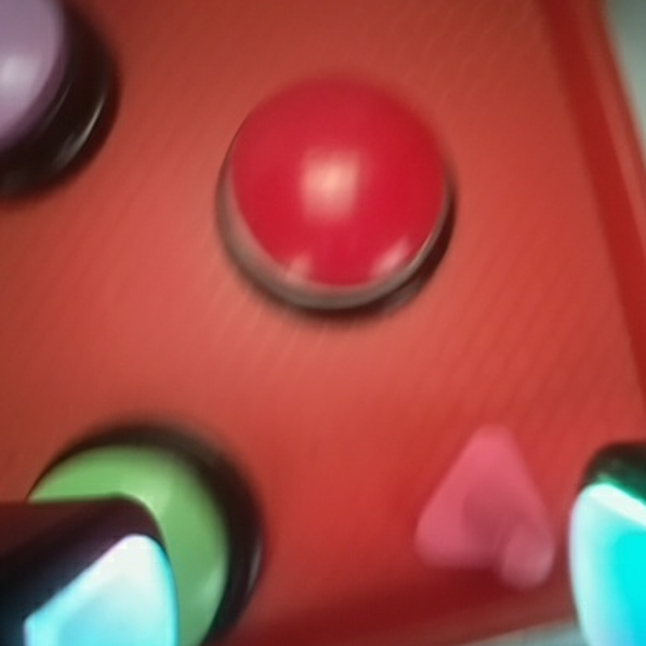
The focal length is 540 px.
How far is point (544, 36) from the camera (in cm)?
22.3
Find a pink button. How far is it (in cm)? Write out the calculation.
Location: (334, 193)
Edges: (335, 79), (335, 308)
Size in pixels = 308 - 79 = 229 px
True size ≈ 7.7 cm
Distance from the camera = focal length × true size / size in pixels = 540 × 7.7 / 229 = 18.2 cm
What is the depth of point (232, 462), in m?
0.198
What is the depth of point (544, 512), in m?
0.205
